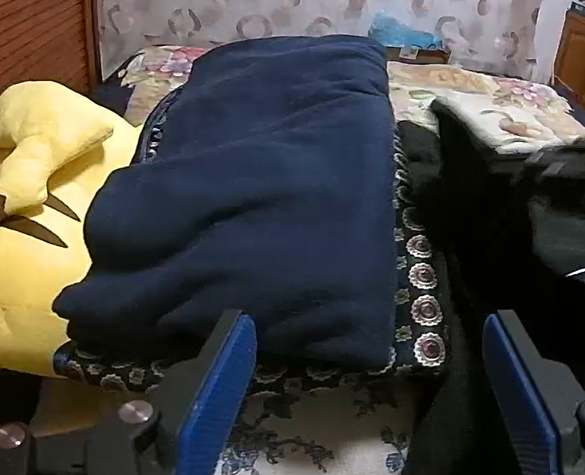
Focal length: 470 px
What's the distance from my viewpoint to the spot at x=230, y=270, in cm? Around 18.2 cm.
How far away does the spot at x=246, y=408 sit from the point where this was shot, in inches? Around 8.3 in.
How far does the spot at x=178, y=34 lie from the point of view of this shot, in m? Around 1.965 m.
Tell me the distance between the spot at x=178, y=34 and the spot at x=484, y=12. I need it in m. Around 1.450 m.
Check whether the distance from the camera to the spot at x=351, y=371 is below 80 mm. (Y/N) N.
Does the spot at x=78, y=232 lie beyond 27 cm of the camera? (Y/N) Y.
